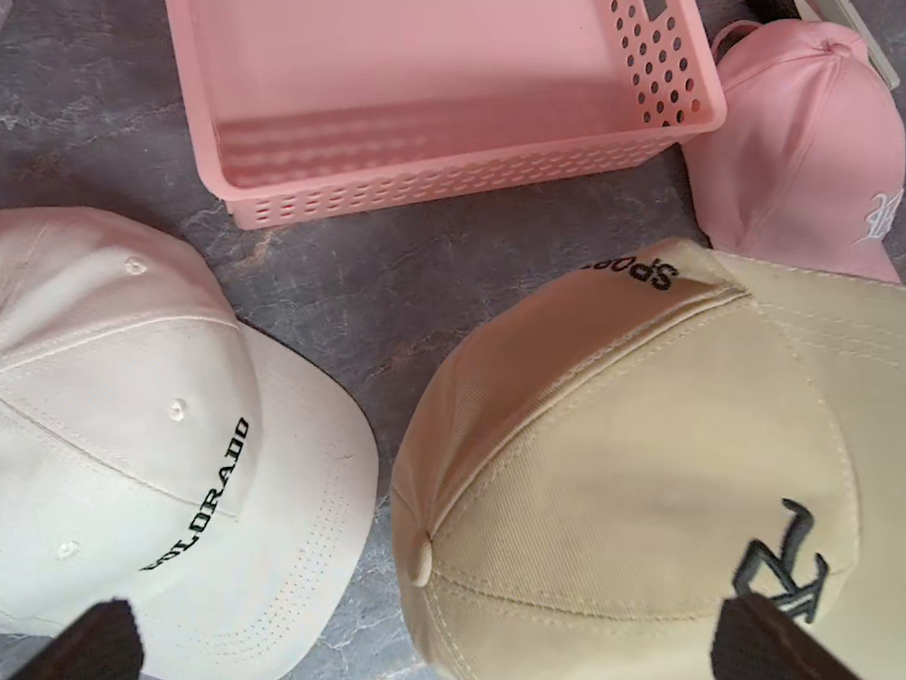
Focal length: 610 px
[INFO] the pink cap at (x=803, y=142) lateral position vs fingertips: right by 25.5 centimeters
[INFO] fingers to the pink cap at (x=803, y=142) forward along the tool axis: 34.4 centimeters
